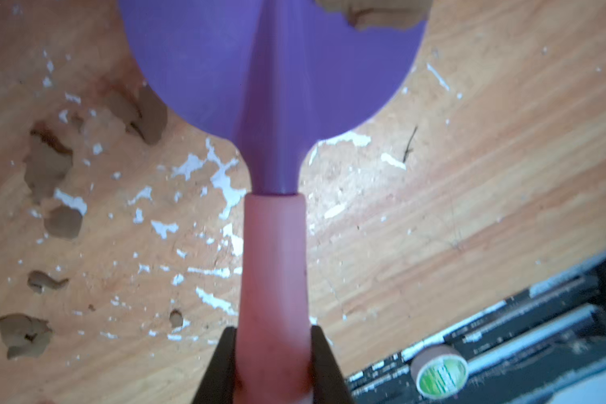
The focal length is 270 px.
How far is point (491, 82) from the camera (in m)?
0.160
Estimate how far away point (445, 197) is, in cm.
18.3
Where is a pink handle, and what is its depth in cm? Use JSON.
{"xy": [273, 353], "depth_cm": 6.6}
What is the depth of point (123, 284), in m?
0.186
